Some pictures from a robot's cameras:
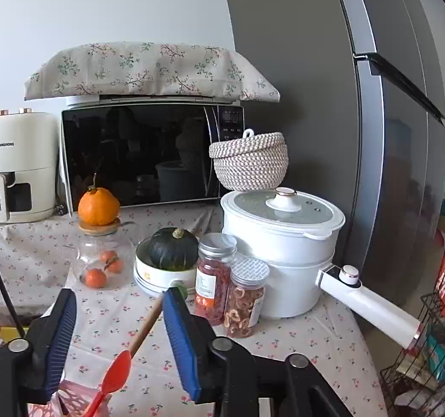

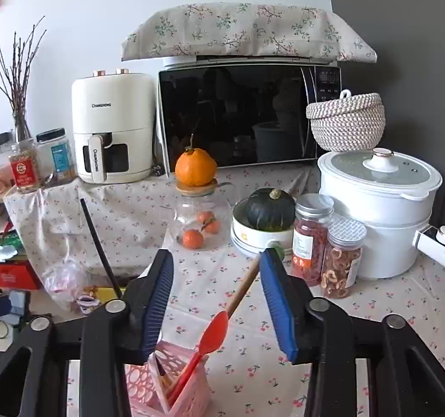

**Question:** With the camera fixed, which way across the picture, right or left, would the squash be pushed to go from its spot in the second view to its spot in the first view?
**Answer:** left

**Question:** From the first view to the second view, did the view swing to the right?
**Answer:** no

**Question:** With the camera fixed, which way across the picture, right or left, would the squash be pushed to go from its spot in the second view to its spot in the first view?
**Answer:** left

